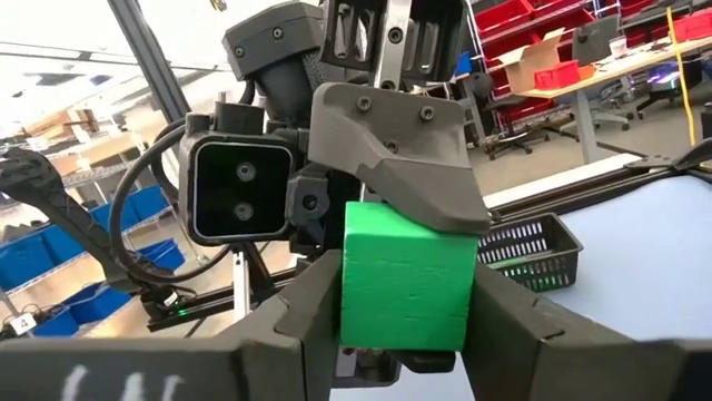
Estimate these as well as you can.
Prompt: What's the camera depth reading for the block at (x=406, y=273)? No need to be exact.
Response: 3 inches

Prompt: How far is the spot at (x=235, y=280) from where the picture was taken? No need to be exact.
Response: 25 inches

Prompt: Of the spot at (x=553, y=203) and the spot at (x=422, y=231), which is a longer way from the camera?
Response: the spot at (x=553, y=203)

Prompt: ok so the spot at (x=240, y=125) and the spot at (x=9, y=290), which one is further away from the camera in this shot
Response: the spot at (x=9, y=290)

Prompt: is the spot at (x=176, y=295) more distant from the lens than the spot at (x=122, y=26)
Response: yes

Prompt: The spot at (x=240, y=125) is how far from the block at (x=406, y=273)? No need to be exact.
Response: 4 inches

